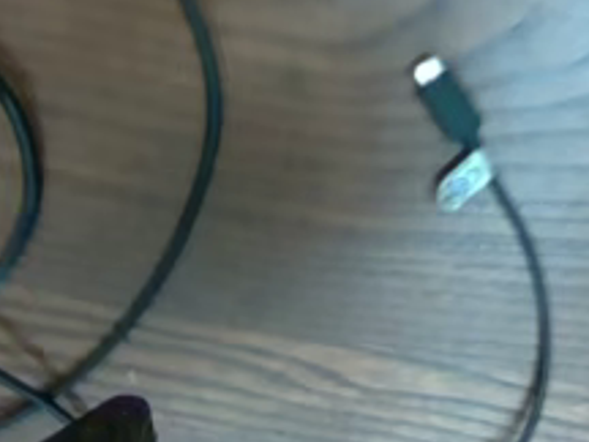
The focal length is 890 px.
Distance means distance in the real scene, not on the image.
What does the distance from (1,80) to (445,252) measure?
14.9 centimetres

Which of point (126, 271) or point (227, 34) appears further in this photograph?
point (126, 271)

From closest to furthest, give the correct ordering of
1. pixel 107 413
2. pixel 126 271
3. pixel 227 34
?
1. pixel 107 413
2. pixel 227 34
3. pixel 126 271

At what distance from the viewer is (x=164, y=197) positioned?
0.983 feet

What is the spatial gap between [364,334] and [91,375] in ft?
0.30

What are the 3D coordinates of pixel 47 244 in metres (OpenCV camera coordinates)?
(-0.076, 0.006, 0.308)

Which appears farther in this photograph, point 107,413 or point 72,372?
point 72,372

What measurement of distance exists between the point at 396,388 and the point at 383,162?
0.258 feet

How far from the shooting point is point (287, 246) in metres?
0.30

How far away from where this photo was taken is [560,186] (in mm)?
285

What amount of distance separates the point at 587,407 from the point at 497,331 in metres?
0.04

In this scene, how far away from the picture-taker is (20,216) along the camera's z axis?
30.5cm

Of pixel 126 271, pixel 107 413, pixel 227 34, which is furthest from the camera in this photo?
pixel 126 271

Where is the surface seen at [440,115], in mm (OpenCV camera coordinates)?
(47, -34, 280)

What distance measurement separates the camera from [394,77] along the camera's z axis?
282 mm

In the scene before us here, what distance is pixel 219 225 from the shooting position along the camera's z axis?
300 millimetres

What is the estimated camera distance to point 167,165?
0.975ft

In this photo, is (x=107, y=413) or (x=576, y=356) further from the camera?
(x=576, y=356)

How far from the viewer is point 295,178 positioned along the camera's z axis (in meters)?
0.29

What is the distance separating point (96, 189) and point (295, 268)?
0.222ft

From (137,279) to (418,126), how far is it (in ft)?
0.34

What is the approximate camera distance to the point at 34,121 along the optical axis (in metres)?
0.30

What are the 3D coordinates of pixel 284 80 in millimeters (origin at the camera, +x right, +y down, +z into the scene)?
(-2, -45, 286)
